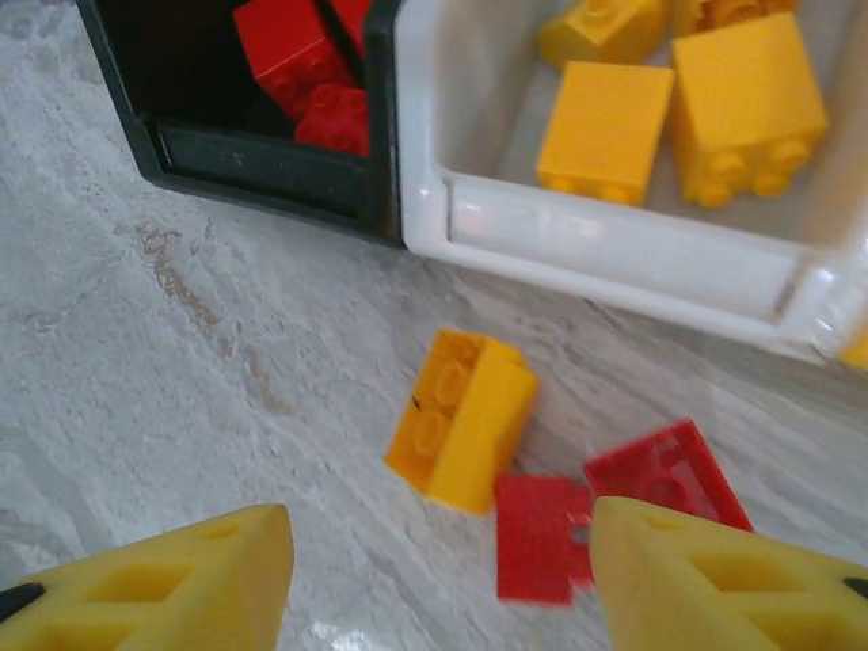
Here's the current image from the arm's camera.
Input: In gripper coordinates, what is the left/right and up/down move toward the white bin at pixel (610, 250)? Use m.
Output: 0.046 m to the right; 0.030 m up
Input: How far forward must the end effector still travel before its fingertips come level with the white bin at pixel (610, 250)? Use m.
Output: 0.067 m
